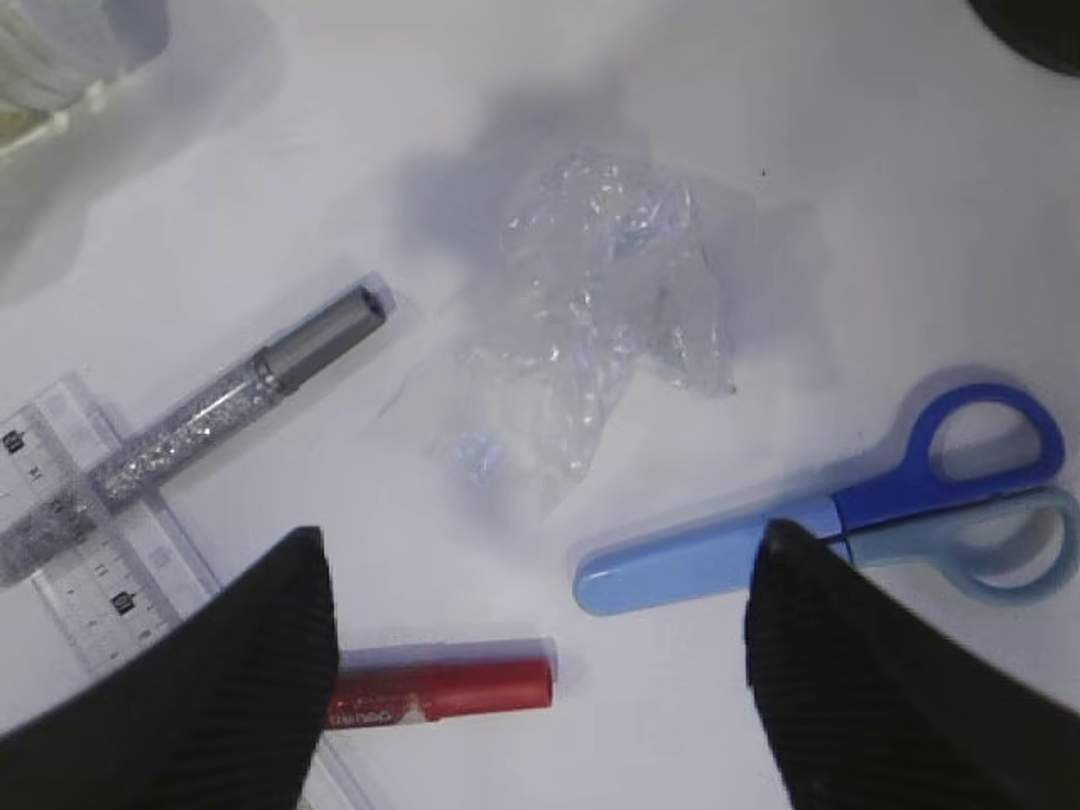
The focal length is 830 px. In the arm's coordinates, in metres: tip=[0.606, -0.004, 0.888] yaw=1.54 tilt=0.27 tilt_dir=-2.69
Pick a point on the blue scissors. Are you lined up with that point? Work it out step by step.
Blue scissors: at (908, 513)
Where the gripper would land: (574, 402)
Error right in the image ≈ 0.081 m
Error up in the image ≈ -0.023 m
Image right, in the arm's axes = (cos(yaw), sin(yaw)) = (cos(1.54), sin(1.54)) = (0.031, 1.000)
Image up, in the arm's axes = (-sin(yaw), cos(yaw)) = (-1.000, 0.031)
Move = error right * image right + error up * image up = 0.081 * (0.031, 1.000) + (-0.023) * (-1.000, 0.031) = (0.026, 0.080) m
New position = tip + move = (0.606, -0.004) + (0.026, 0.080) = (0.632, 0.076) m
Distance to move = sqrt(0.026^2 + 0.080^2) = 0.084 m
Lined up (within 0.02 m)? 0.084 >= 0.02, so no
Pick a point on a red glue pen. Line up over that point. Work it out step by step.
Red glue pen: at (388, 696)
Where the gripper would land: (574, 402)
Error right in the image ≈ -0.047 m
Error up in the image ≈ -0.074 m
Image right, in the arm's axes = (cos(yaw), sin(yaw)) = (cos(1.54), sin(1.54)) = (0.031, 1.000)
Image up, in the arm's axes = (-sin(yaw), cos(yaw)) = (-1.000, 0.031)
Move = error right * image right + error up * image up = -0.047 * (0.031, 1.000) + (-0.074) * (-1.000, 0.031) = (0.073, -0.049) m
New position = tip + move = (0.606, -0.004) + (0.073, -0.049) = (0.679, -0.053) m
Distance to move = sqrt(0.073^2 + (-0.049)^2) = 0.088 m
Lined up before the move (within 0.02 m)? 0.088 >= 0.02, so no
